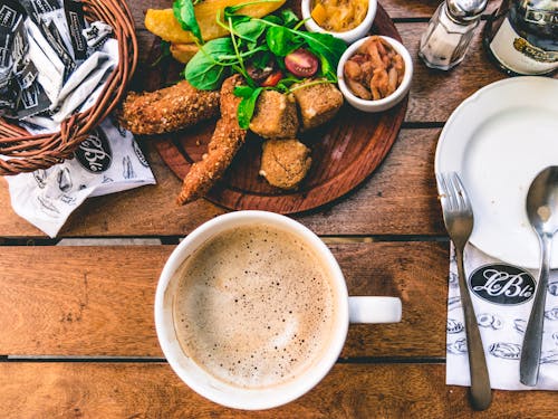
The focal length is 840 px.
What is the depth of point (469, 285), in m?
0.636
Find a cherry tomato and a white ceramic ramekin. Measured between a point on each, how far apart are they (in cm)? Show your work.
Cherry tomato: pixel (301, 63), depth ≈ 63.2 cm
White ceramic ramekin: pixel (386, 100), depth ≈ 61.8 cm
Difference in the image plane ≈ 6.9 cm
Depth difference = 63.2 − 61.8 = 1.4 cm
Straight-line distance = √(difference in the image plane² + depth difference²) = √(6.9² + 1.4²) = 7.0 cm
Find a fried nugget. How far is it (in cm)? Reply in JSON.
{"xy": [217, 148], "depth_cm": 63.5}
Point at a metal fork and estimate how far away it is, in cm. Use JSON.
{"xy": [461, 237], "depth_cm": 62.3}
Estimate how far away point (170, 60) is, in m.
0.668
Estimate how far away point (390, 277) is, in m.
0.646
